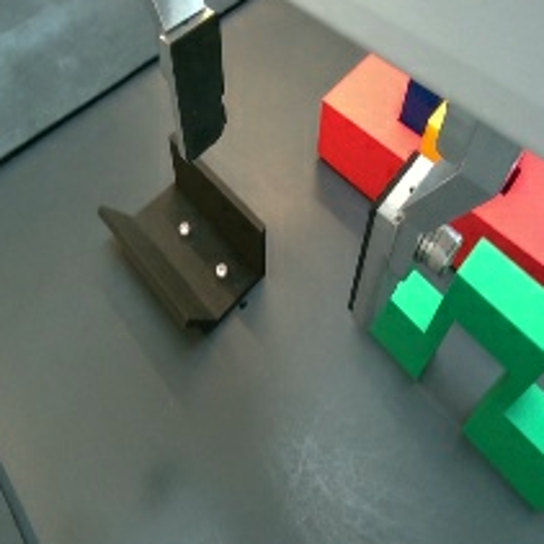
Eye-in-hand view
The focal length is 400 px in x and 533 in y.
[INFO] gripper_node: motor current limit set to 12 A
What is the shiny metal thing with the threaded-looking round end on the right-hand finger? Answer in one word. Bolt
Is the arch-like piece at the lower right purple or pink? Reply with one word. Green
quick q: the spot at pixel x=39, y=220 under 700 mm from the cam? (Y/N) Y.
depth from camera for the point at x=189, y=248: From the lens, the point at x=189, y=248 is about 362 mm away.
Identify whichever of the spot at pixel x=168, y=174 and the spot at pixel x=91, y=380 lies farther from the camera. Ranking the spot at pixel x=168, y=174 and the spot at pixel x=91, y=380 by depth, the farther comes out as the spot at pixel x=168, y=174.
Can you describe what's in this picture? Two gripper fingers reach over a dark grey surface holding a black angled bracket, a green arch-like piece and some red blocks.
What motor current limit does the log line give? The log line gives a motor current limit of 12 A.
